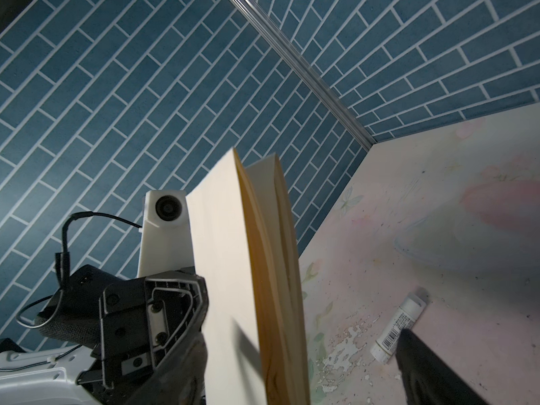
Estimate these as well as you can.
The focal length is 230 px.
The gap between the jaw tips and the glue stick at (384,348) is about 27.4 centimeters.
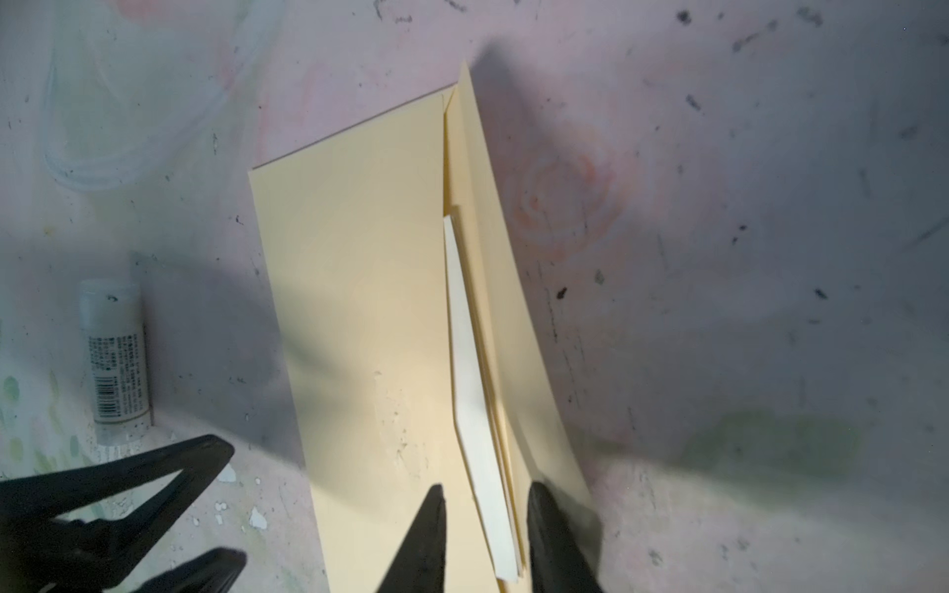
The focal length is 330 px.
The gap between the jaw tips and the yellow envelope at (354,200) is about 11.3 centimeters.
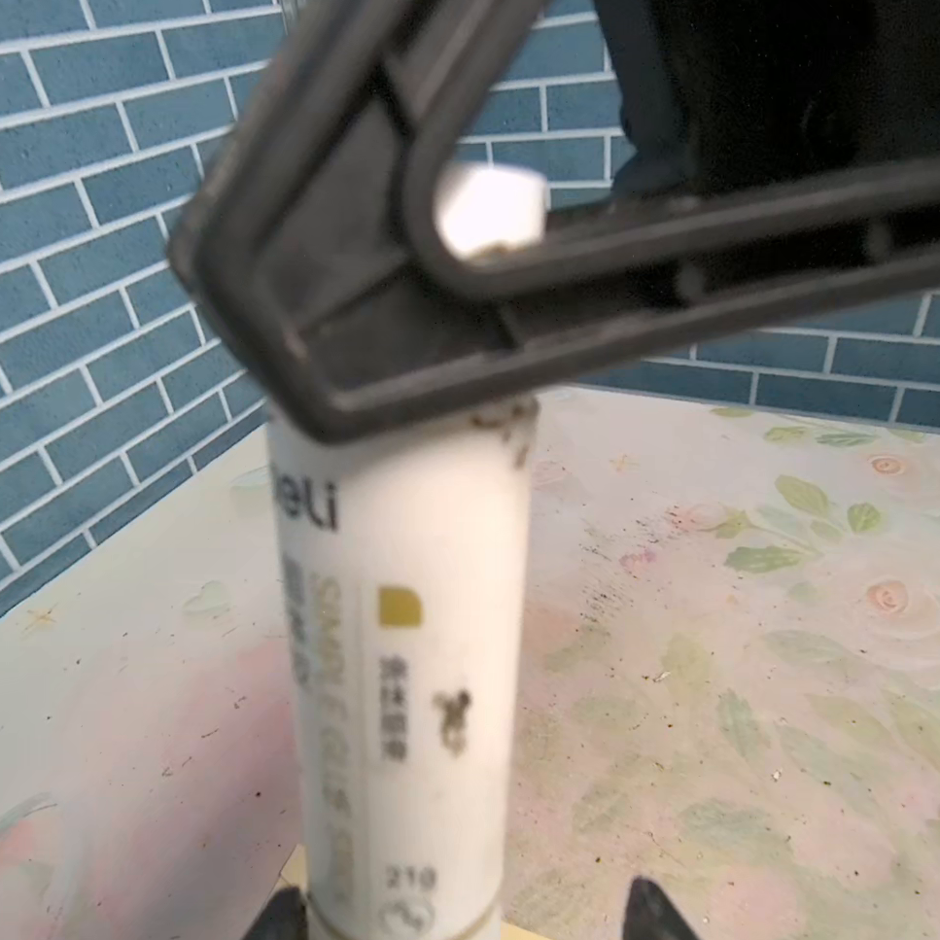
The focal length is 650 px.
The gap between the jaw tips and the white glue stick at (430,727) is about 4.2 centimeters.
